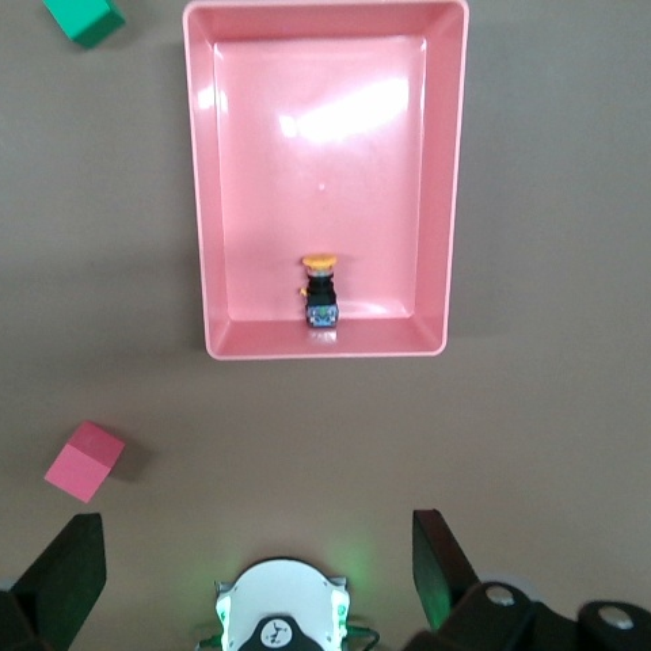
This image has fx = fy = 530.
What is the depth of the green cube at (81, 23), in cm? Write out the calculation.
True size ~ 6.3 cm
Opposite edges: (58, 23), (124, 23)
Apparent size = 124 - 58 = 66 px
Depth = focal length * true size / apparent size = 530 * 6.3 / 66 = 50.6 cm
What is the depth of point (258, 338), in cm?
58.3
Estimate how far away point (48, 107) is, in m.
0.552
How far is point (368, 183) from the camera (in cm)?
57.5
